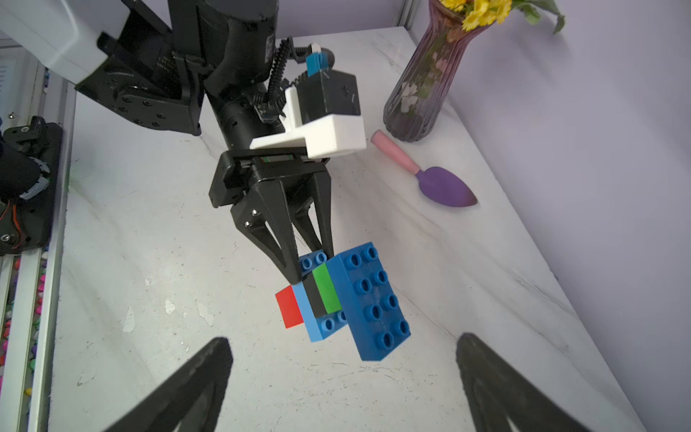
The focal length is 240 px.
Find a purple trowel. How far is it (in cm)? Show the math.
Pixel: (442, 186)
Opposite edges: (377, 147), (473, 205)
Size in the image = sqrt((473 - 377)^2 + (205 - 147)^2) = 112 px
True size ≈ 19.7 cm
Distance from the camera = focal length * true size / size in the image = 240 * 19.7 / 112 = 42.2 cm
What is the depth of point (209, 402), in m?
0.084
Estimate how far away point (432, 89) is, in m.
0.407
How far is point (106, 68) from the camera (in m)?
0.180
